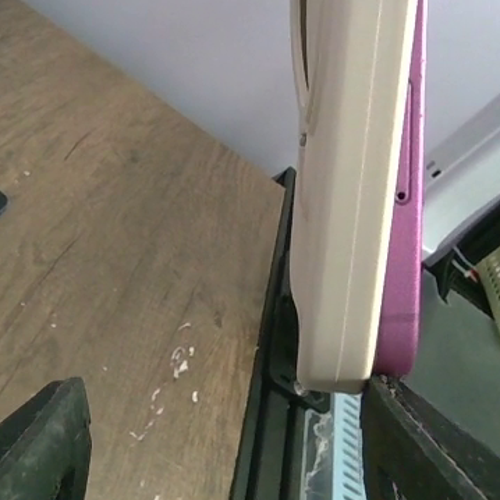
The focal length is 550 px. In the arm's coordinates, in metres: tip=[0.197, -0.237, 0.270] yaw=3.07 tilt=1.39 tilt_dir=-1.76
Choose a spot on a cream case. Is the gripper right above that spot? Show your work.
Cream case: at (354, 123)
Going straight down, the gripper lands: below the image
Gap right in the image ~ -0.007 m
Gap up in the image ~ 0.020 m
Image right, in the arm's axes = (cos(yaw), sin(yaw)) = (cos(3.07), sin(3.07)) = (-0.997, 0.072)
Image up, in the arm's axes = (-sin(yaw), cos(yaw)) = (-0.072, -0.997)
Move = gap right * image right + gap up * image up = -0.007 * (-0.997, 0.072) + 0.020 * (-0.072, -0.997) = (0.006, -0.020) m
New position = tip + move = (0.197, -0.237) + (0.006, -0.020) = (0.203, -0.257) m
Distance to move = sqrt(0.006**2 + (-0.020)**2) = 0.021 m
Lined up (within 0.02 m)? 0.021 >= 0.02, so no
